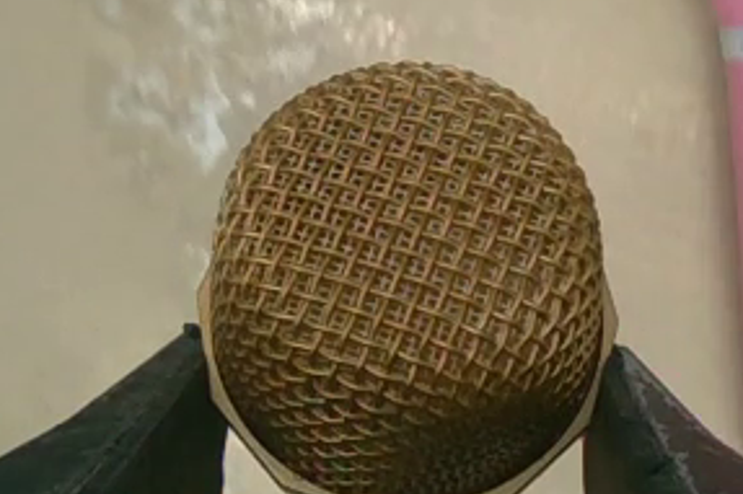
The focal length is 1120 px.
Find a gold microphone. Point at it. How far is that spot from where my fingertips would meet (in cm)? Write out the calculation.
Where the fingertips would meet: at (410, 358), depth ≈ 14.8 cm
Gold microphone: at (402, 288), depth ≈ 11.4 cm
Forward = object depth − fingertip depth = 11.4 − 14.8 = -3.4 cm
Right of the fingertips ≈ 0.1 cm
Down from the fingertips ≈ -1.3 cm
Distance = √(forward² + right² + down²) = √((-3.4)² + 0.1² + (-1.3)²) = 3.6 cm
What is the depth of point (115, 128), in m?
0.367
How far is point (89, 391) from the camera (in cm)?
37.4
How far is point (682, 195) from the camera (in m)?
0.354
